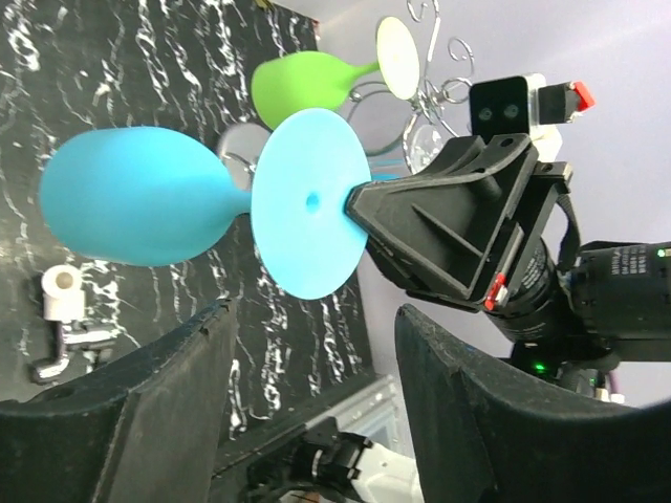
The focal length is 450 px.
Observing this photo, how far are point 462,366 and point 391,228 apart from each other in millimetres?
126

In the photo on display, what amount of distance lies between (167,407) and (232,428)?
61.0 cm

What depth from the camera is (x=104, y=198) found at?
211mm

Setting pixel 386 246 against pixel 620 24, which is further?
pixel 620 24

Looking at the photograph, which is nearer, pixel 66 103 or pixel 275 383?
pixel 66 103

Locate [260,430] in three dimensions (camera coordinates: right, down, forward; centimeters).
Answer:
(-11.3, 26.9, 67.5)

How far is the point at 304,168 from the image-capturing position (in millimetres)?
171

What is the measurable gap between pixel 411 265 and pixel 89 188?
16.0 cm

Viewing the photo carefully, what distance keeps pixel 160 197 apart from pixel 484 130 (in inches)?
8.23

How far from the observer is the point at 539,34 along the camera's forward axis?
69.2cm

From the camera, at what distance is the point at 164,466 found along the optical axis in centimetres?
8.0

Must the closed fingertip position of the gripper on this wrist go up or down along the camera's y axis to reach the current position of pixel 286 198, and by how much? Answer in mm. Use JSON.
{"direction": "up", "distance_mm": 38}

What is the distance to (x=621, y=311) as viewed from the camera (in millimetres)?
265

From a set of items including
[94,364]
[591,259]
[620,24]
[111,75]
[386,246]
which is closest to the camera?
[386,246]

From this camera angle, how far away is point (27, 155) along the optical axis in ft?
1.569

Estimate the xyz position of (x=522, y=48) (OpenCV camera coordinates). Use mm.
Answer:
(289, -313, 708)

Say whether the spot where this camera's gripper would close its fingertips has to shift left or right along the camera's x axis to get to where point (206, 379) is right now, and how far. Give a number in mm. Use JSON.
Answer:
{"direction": "left", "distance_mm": 24}

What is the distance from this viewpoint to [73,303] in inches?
18.30

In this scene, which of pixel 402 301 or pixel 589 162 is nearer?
pixel 589 162

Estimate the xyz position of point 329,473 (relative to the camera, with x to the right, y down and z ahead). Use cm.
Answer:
(-0.8, 30.5, 61.7)

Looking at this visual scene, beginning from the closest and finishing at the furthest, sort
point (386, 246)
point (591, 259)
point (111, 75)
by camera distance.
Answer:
point (386, 246) < point (591, 259) < point (111, 75)

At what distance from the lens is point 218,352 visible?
12.4cm

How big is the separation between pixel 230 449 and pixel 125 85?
51.2cm

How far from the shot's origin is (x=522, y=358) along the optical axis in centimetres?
32.8

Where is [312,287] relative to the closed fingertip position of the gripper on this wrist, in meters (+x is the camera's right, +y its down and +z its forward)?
(-0.001, -0.005, 0.029)

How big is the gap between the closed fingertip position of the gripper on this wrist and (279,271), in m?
0.022

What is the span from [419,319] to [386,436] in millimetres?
873
